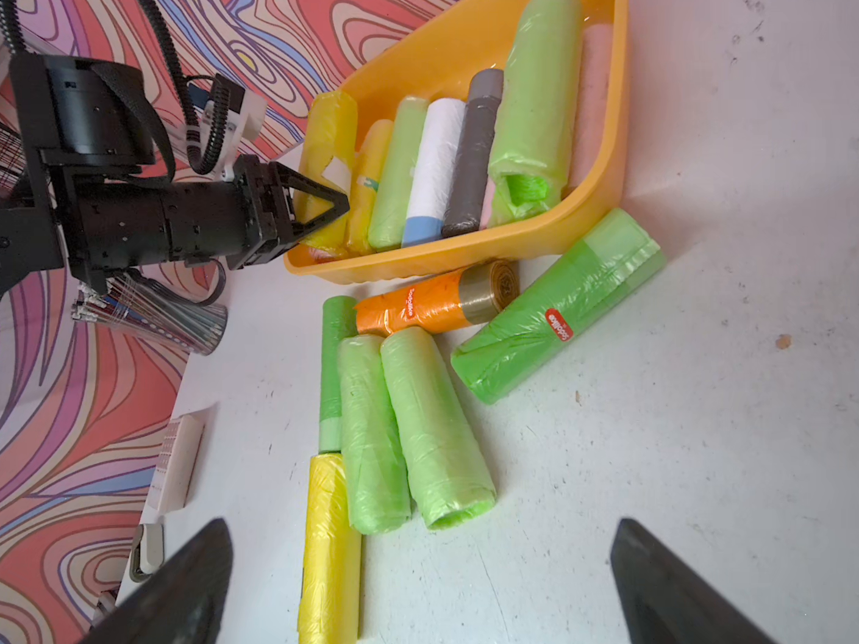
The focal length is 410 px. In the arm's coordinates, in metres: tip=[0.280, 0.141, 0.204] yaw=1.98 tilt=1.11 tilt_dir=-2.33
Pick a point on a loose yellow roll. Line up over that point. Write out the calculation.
Loose yellow roll: at (328, 551)
Spot straight below the gripper: (637, 553)
Offset right in the picture ≈ -0.222 m
Offset up in the picture ≈ -0.001 m
Picture right, in the arm's axes = (cos(yaw), sin(yaw)) = (cos(1.98), sin(1.98)) = (-0.398, 0.917)
Picture up, in the arm's axes = (-sin(yaw), cos(yaw)) = (-0.917, -0.398)
Move = offset right × picture right + offset up × picture up = -0.222 × (-0.398, 0.917) + (-0.001) × (-0.917, -0.398) = (0.089, -0.203) m
Goal = tip + move = (0.280, 0.141) + (0.089, -0.203) = (0.369, -0.062) m
Length of the move = √(0.089² + (-0.203)²) = 0.222 m
Lined up before moving (within 0.02 m)? 0.222 ≥ 0.02, so no
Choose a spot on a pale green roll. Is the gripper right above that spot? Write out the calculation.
Pale green roll: at (399, 170)
Spot straight below the gripper: (637, 553)
Offset right in the picture ≈ -0.136 m
Offset up in the picture ≈ 0.312 m
Picture right, in the arm's axes = (cos(yaw), sin(yaw)) = (cos(1.98), sin(1.98)) = (-0.398, 0.917)
Picture up, in the arm's axes = (-sin(yaw), cos(yaw)) = (-0.917, -0.398)
Move = offset right × picture right + offset up × picture up = -0.136 × (-0.398, 0.917) + 0.312 × (-0.917, -0.398) = (-0.232, -0.249) m
Goal = tip + move = (0.280, 0.141) + (-0.232, -0.249) = (0.048, -0.108) m
Length of the move = √((-0.232)² + (-0.249)²) = 0.340 m
Lined up (within 0.02 m)? 0.340 ≥ 0.02, so no
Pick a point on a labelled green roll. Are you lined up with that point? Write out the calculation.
Labelled green roll: at (557, 307)
Spot straight below the gripper: (637, 553)
Offset right in the picture ≈ -0.008 m
Offset up in the picture ≈ 0.130 m
Picture right, in the arm's axes = (cos(yaw), sin(yaw)) = (cos(1.98), sin(1.98)) = (-0.398, 0.917)
Picture up, in the arm's axes = (-sin(yaw), cos(yaw)) = (-0.917, -0.398)
Move = offset right × picture right + offset up × picture up = -0.008 × (-0.398, 0.917) + 0.130 × (-0.917, -0.398) = (-0.116, -0.059) m
Goal = tip + move = (0.280, 0.141) + (-0.116, -0.059) = (0.164, 0.082) m
Length of the move = √((-0.116)² + (-0.059)²) = 0.130 m
Lined up (within 0.02 m)? 0.130 ≥ 0.02, so no
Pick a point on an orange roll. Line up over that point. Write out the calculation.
Orange roll: at (426, 304)
Spot straight below the gripper: (637, 553)
Offset right in the picture ≈ -0.113 m
Offset up in the picture ≈ 0.167 m
Picture right, in the arm's axes = (cos(yaw), sin(yaw)) = (cos(1.98), sin(1.98)) = (-0.398, 0.917)
Picture up, in the arm's axes = (-sin(yaw), cos(yaw)) = (-0.917, -0.398)
Move = offset right × picture right + offset up × picture up = -0.113 × (-0.398, 0.917) + 0.167 × (-0.917, -0.398) = (-0.108, -0.170) m
Goal = tip + move = (0.280, 0.141) + (-0.108, -0.170) = (0.172, -0.029) m
Length of the move = √((-0.108)² + (-0.170)²) = 0.201 m
Lined up before moving (within 0.02 m)? 0.201 ≥ 0.02, so no
